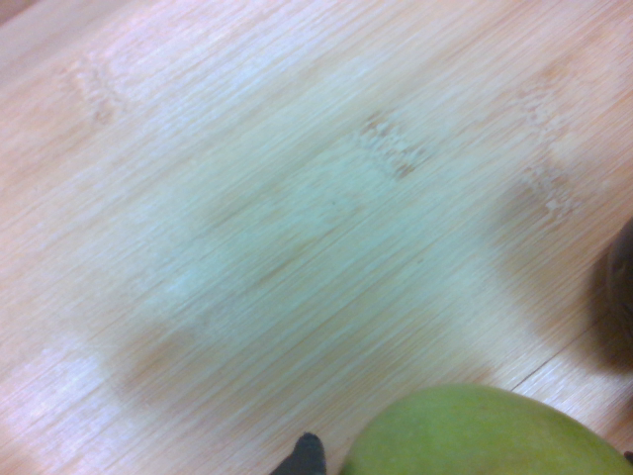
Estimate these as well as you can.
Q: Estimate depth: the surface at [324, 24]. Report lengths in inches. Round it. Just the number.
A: 6
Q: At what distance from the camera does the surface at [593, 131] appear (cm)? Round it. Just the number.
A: 16
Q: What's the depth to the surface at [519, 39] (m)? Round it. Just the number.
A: 0.16
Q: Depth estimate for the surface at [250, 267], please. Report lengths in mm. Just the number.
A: 151
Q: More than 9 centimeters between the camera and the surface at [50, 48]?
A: Yes.
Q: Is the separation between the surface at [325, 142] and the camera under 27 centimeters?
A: Yes.
